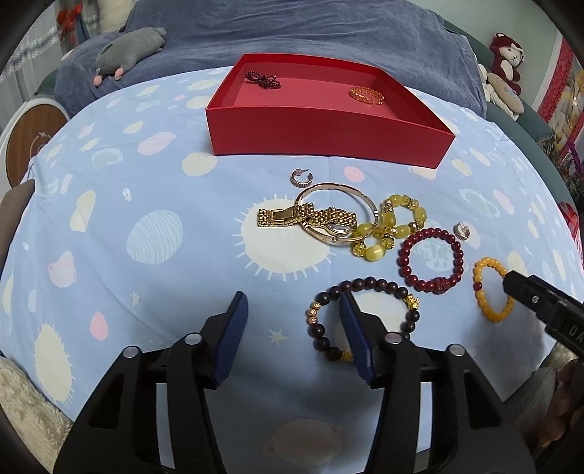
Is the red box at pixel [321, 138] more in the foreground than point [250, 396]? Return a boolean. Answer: false
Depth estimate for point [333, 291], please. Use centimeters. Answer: 12.9 cm, roughly.
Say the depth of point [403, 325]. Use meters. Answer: I'd say 0.121 m.
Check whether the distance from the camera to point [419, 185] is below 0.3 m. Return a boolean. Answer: true
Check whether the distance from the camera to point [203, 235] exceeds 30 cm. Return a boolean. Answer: false
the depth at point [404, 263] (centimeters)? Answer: Around 14.3 cm.
